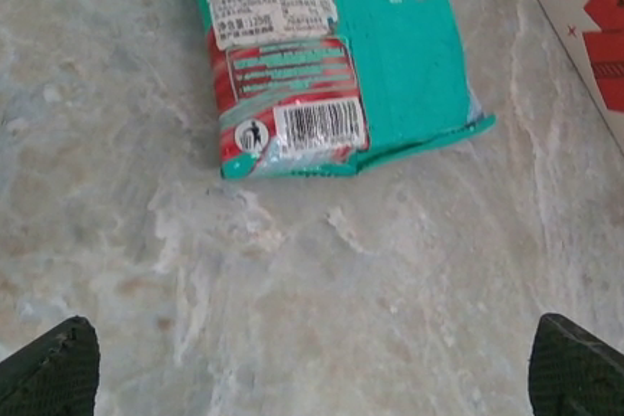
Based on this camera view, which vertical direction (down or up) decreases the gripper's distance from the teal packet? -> up
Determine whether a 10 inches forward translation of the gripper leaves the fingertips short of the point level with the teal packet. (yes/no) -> no
